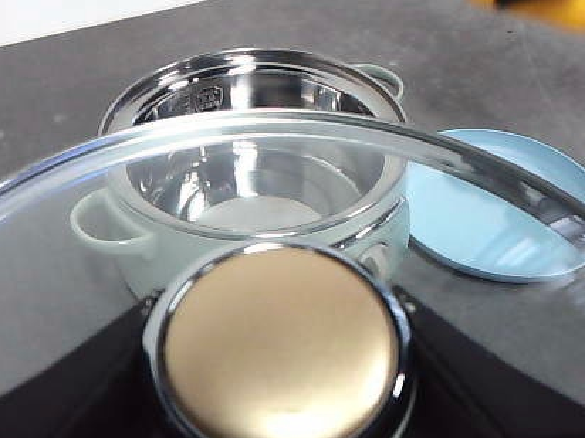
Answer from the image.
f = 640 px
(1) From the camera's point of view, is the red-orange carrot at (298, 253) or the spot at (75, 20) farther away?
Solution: not found
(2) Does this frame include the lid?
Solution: yep
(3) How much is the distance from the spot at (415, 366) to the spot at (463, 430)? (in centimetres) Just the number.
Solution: 1.5
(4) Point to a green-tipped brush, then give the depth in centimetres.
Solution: not in frame
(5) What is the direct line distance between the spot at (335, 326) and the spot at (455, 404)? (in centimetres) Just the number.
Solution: 2.0
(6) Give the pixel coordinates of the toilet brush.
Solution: not in the image
